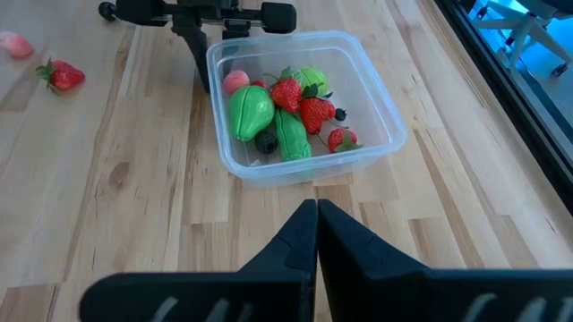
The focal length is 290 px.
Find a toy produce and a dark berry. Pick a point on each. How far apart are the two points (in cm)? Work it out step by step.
Toy produce: pixel (252, 106), depth ≈ 30.2 cm
Dark berry: pixel (265, 139), depth ≈ 31.6 cm
Gap across the image ≈ 3.6 cm
Depth gap = 31.6 − 30.2 = 1.4 cm
Straight-line distance = √(gap across the image² + depth gap²) = √(3.6² + 1.4²) = 3.9 cm
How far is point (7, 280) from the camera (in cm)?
23.9
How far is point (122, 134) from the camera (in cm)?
32.0
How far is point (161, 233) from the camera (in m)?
0.269
